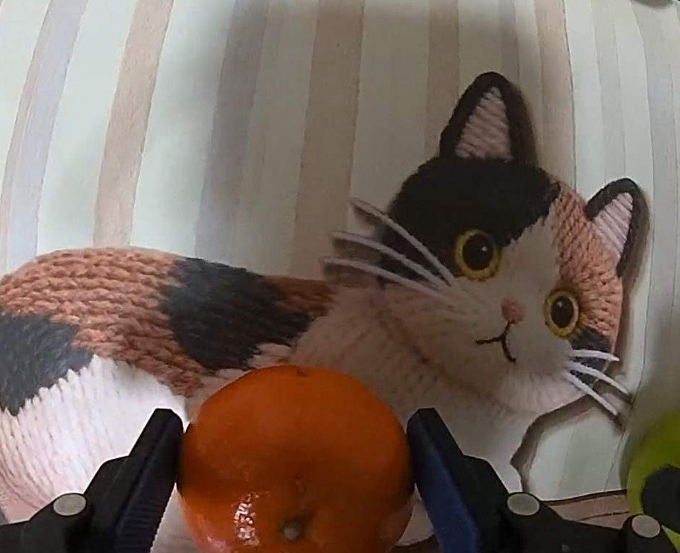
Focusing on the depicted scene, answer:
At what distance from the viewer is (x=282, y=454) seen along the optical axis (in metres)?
0.089

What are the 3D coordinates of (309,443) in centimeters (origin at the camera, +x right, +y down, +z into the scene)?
(-0.6, 3.6, 9.1)

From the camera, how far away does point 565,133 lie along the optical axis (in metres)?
0.141

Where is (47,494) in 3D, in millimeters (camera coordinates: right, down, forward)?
(-106, 80, 124)

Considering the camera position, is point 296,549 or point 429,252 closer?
point 296,549

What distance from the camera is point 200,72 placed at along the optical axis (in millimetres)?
127

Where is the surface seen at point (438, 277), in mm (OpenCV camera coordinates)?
(31, 0, 137)

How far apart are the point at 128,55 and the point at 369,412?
13.3 centimetres

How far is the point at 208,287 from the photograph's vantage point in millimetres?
129

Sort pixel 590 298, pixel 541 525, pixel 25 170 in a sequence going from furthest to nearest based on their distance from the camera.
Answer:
1. pixel 590 298
2. pixel 25 170
3. pixel 541 525

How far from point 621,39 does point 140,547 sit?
236mm

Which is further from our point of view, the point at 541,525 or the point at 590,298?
the point at 590,298

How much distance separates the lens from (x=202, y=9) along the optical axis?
0.414 feet

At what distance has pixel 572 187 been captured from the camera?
5.59 inches

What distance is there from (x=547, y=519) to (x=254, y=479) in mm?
61

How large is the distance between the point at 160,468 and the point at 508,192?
13.0cm

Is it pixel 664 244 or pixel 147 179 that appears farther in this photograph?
pixel 664 244

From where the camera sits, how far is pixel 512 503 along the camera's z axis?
0.074m

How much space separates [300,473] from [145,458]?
1.35 inches

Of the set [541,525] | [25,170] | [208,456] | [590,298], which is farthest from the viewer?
[590,298]

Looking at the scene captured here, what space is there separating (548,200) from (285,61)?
0.098 meters

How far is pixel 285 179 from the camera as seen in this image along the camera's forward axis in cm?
13.1

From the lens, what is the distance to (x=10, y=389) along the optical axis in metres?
0.122
